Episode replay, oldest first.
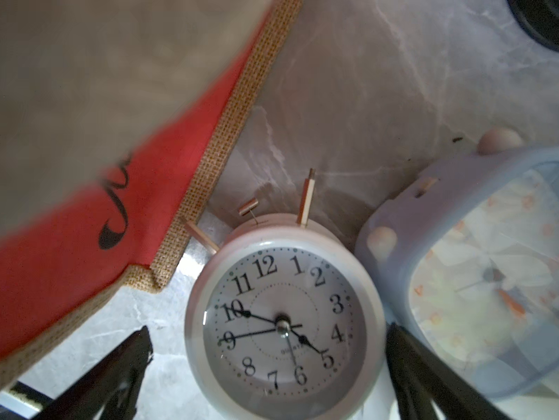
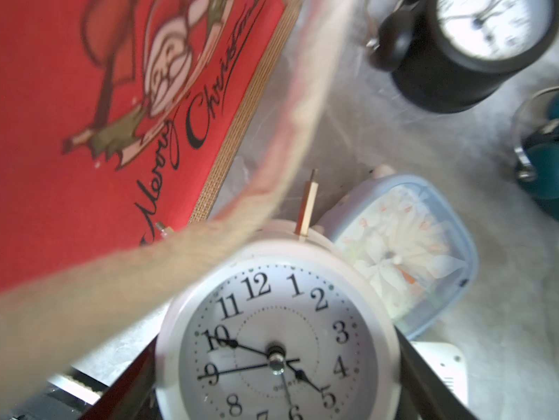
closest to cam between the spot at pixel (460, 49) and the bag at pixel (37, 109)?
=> the bag at pixel (37, 109)
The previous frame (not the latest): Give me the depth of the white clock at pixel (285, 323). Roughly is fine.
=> 10 cm
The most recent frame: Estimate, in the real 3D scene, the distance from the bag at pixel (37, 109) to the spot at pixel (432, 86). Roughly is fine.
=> 22 cm
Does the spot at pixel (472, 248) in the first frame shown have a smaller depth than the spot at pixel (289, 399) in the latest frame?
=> no
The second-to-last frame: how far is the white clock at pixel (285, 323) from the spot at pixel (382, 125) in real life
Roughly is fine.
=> 11 cm
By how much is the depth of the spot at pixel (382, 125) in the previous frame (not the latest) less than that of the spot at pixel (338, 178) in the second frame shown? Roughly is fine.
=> 6 cm
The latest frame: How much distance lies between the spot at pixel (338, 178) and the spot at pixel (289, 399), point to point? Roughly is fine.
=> 15 cm
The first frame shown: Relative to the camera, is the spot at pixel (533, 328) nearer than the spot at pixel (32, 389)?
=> yes
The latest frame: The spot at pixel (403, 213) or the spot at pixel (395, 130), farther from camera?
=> the spot at pixel (395, 130)
